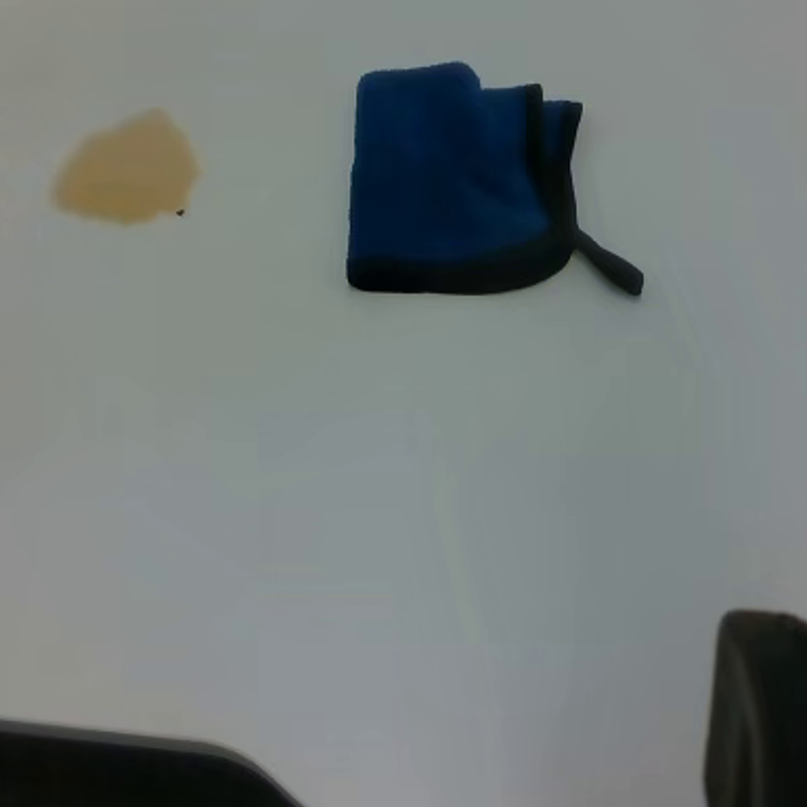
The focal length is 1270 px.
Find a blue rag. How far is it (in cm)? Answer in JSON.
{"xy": [460, 179], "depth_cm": 59.1}
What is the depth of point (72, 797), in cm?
46.4
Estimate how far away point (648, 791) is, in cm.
45.4
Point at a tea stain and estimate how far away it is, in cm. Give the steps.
Location: (133, 172)
Opposite edges: (59, 207), (191, 152)
Size in pixels = sqrt((191 - 59)^2 + (207 - 152)^2) = 143 px
Physical size ≈ 6.8 cm
Depth = focal length * physical size / size in pixels = 1270 * 6.8 / 143 = 60.4 cm
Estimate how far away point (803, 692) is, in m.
0.106
